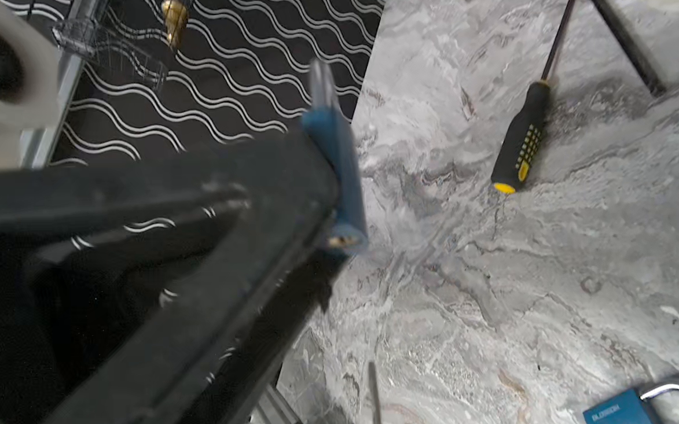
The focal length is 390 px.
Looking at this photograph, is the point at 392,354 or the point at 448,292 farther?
the point at 392,354

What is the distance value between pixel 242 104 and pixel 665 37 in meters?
0.57

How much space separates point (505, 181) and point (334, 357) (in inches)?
12.57

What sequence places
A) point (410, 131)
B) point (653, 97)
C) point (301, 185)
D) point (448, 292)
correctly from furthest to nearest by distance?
1. point (410, 131)
2. point (448, 292)
3. point (653, 97)
4. point (301, 185)

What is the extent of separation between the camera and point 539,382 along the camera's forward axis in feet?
0.84

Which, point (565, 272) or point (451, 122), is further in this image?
point (451, 122)

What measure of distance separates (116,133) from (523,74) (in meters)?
0.54

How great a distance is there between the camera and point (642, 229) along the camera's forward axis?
22.9 centimetres

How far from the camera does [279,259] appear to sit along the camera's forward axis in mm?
69

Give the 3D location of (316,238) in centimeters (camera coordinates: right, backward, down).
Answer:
(-0.4, -7.3, 0.5)

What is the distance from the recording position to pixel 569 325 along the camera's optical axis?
0.25 metres

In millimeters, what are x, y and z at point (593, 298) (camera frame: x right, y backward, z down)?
(173, -242, 55)

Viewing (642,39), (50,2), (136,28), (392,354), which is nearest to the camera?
(642,39)

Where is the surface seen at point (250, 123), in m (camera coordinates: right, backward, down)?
(-0.143, -0.684, -0.136)

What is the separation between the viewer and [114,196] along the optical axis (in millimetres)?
73

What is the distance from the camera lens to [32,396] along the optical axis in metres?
0.07

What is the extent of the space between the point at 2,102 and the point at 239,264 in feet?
0.32

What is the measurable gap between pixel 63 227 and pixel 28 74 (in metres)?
0.08

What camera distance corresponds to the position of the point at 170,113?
0.63m

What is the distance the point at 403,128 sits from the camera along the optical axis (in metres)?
0.53

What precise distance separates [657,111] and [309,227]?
0.29 metres

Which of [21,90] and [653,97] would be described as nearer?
[21,90]

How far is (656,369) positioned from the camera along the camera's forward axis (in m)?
0.20
